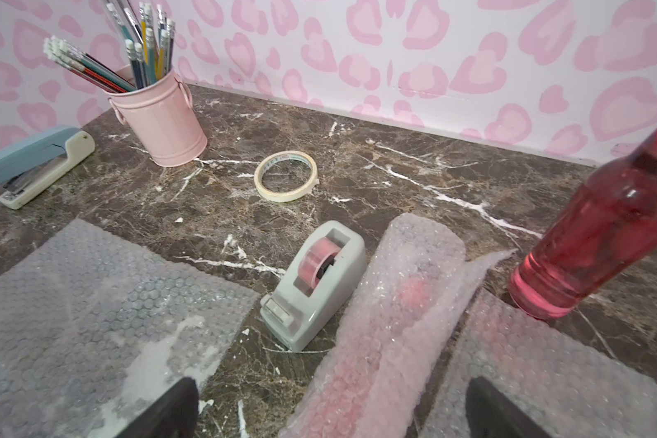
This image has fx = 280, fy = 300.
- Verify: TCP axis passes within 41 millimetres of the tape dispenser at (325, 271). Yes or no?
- no
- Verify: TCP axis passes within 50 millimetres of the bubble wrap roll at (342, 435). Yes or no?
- no
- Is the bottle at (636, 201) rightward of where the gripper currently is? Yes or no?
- yes
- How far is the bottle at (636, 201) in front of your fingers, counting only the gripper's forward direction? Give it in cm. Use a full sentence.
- The fingertips would come level with the bottle at (636, 201) after a forward move of 9 centimetres.
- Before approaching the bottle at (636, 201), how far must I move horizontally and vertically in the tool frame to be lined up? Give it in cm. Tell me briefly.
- Move 18 centimetres right and 3 centimetres up.
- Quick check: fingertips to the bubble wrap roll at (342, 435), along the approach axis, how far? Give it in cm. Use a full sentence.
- In the pointing direction, the distance still to close between the jaws and the bubble wrap roll at (342, 435) is 4 centimetres.
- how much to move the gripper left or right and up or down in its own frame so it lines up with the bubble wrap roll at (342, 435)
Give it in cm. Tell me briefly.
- Go 1 centimetre right and 9 centimetres down.
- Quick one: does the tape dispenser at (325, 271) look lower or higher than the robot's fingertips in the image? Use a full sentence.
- The tape dispenser at (325, 271) is higher in the image.
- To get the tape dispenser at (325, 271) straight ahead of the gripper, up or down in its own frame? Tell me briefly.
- Move the gripper down.
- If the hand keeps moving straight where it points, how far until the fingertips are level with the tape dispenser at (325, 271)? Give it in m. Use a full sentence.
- The gripper's remaining advance to be level with the tape dispenser at (325, 271) is 0.16 metres.
